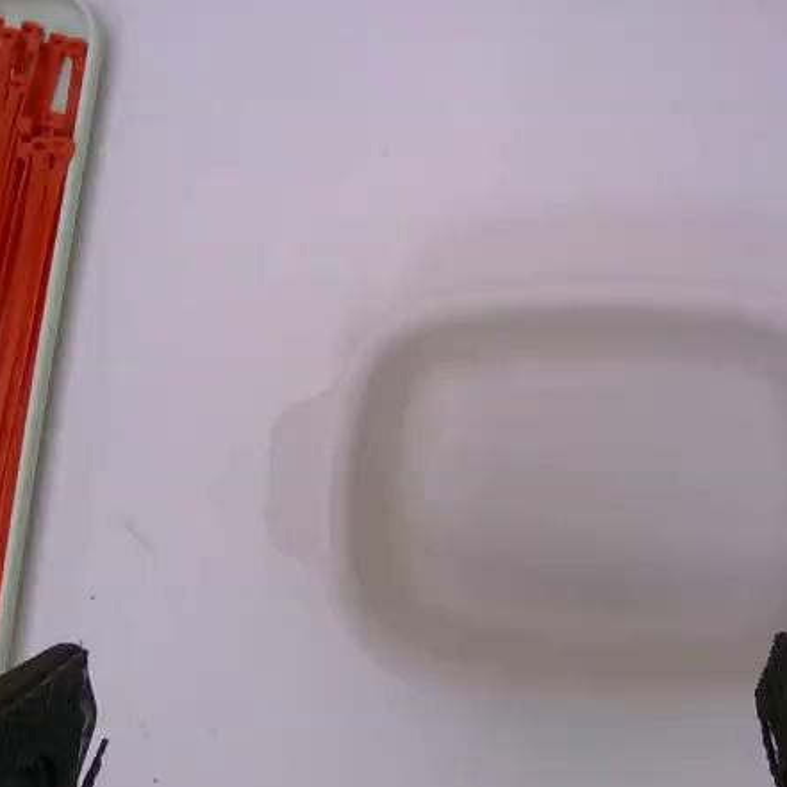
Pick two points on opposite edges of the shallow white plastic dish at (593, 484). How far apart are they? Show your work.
Real size: about 14.8 cm
Edge pixels: (605, 678), (628, 295)
Size in the image = sqrt((628 - 605)^2 + (678 - 295)^2) = 384 px
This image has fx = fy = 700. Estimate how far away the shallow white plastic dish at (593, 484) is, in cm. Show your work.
Distance from the camera = focal length * real size / size in the image = 700 * 14.8 / 384 = 27.0 cm
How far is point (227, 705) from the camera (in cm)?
29.1
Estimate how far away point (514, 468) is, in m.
0.285
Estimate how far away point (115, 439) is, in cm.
31.0
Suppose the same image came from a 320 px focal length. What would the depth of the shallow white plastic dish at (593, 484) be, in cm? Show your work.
Distance from the camera = focal length * real size / size in the image = 320 * 14.8 / 384 = 12.3 cm
